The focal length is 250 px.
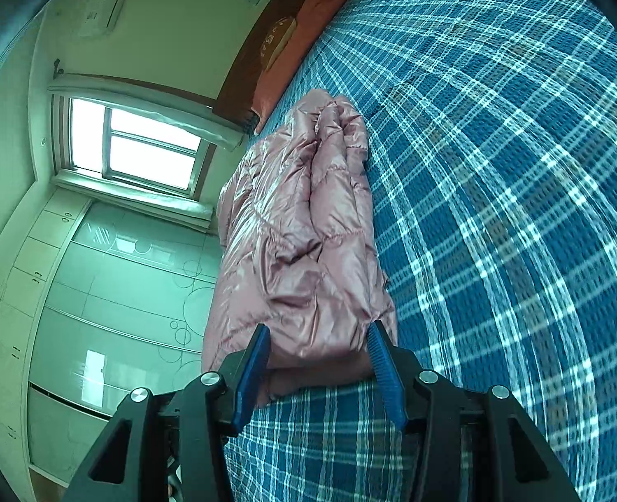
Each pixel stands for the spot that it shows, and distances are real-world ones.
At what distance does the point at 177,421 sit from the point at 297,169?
183 mm

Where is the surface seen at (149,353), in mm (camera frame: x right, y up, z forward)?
(-1346, -825, 1679)

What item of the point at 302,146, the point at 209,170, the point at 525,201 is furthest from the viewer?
the point at 209,170

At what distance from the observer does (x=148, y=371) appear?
5.237 ft

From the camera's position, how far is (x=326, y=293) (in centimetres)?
13.0

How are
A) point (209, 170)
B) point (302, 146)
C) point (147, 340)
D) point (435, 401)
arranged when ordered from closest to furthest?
point (435, 401)
point (302, 146)
point (147, 340)
point (209, 170)

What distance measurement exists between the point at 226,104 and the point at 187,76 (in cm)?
42.4

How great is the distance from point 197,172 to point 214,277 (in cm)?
105.9

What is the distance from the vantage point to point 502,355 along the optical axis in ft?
0.252

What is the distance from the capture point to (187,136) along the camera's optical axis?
196.1 centimetres

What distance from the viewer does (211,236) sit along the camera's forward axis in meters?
2.675

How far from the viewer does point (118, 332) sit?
160.1 centimetres

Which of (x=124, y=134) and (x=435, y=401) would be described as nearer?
(x=435, y=401)

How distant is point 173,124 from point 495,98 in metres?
2.053

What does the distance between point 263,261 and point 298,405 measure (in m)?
0.140

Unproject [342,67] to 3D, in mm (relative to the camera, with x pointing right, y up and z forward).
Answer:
(58, 344, 379)

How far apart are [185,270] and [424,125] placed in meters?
2.520

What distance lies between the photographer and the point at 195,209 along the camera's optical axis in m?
2.338

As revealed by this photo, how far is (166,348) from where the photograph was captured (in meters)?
1.785

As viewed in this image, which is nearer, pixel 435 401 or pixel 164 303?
pixel 435 401

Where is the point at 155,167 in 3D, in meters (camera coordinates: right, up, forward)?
(-1.581, 0.876, 2.162)

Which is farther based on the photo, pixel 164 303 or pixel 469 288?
pixel 164 303

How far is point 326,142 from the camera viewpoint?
0.207m
